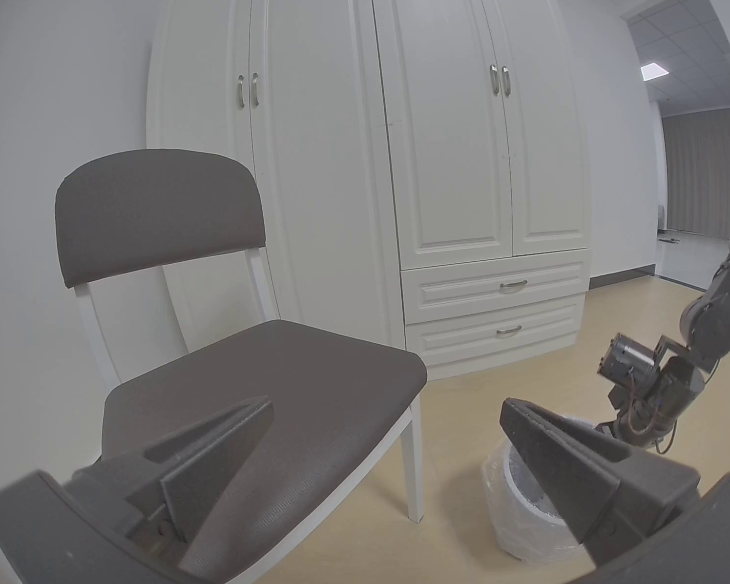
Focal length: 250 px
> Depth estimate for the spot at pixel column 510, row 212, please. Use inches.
The camera is 28.9 inches from the spot at pixel column 510, row 212.
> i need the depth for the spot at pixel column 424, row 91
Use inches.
Looks like 24.2 inches.
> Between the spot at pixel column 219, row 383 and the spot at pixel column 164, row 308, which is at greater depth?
The spot at pixel column 164, row 308, it's more distant.
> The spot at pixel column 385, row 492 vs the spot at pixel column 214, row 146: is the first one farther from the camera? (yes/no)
No
